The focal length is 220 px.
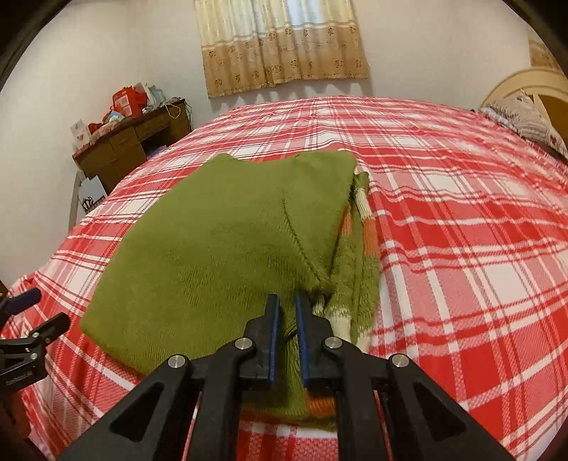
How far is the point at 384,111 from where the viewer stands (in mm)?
575

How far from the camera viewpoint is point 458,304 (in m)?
0.111

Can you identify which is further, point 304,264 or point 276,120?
point 276,120

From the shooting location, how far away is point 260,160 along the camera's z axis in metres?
0.337

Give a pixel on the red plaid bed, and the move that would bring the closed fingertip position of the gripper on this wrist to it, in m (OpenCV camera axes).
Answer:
(462,220), offset (0.182, -0.062, 0.040)

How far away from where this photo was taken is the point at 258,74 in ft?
4.991

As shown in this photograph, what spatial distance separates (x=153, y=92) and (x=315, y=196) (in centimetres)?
252.3

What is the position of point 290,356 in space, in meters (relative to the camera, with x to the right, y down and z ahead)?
(0.002, 0.056, 0.099)

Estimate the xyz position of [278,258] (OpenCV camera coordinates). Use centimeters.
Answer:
(-0.4, 0.8, 13.1)

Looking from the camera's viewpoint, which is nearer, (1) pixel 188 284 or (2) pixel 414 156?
(1) pixel 188 284

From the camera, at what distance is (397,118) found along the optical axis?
48.5 centimetres

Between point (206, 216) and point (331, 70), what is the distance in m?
2.017

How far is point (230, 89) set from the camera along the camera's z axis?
1652 mm

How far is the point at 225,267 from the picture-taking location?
128 millimetres

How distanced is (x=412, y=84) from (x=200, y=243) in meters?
2.270

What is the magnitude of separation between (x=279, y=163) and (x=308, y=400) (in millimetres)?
226

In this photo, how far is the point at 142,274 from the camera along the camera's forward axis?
4.83 inches

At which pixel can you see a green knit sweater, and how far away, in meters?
(220,241), 0.139 meters

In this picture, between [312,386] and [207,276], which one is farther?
[207,276]
